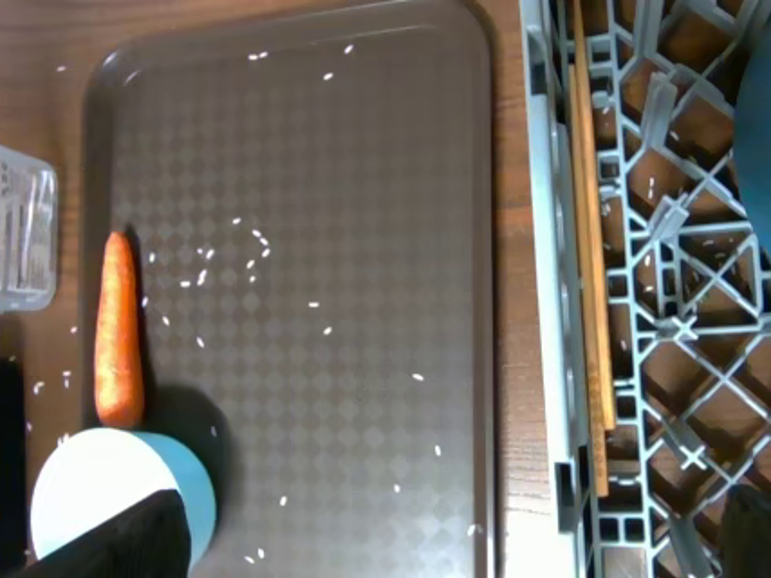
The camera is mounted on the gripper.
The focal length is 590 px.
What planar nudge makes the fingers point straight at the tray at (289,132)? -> 115 millimeters left / 24 millimeters up.
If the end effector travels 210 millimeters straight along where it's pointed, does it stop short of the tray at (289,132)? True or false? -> True.
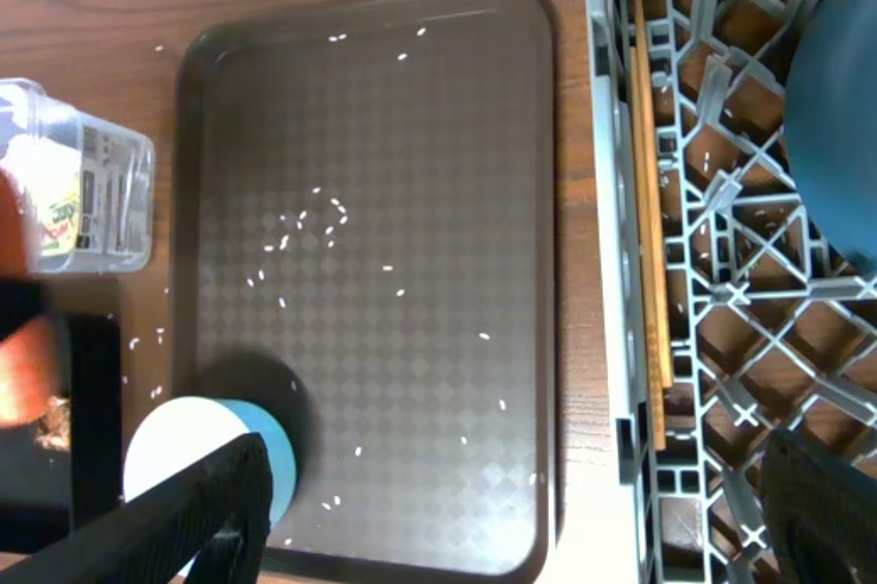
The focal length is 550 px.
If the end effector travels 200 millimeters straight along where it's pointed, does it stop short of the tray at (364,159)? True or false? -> True.
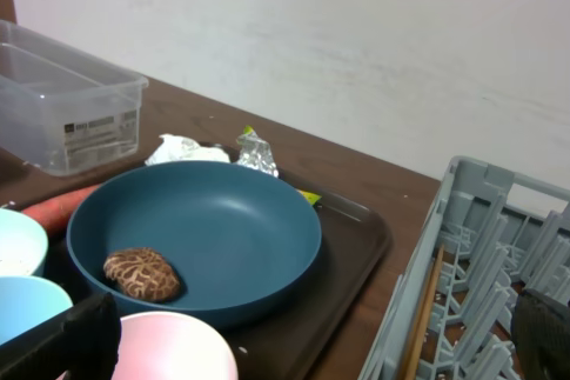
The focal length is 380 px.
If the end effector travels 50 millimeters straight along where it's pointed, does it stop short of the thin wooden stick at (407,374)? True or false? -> True.
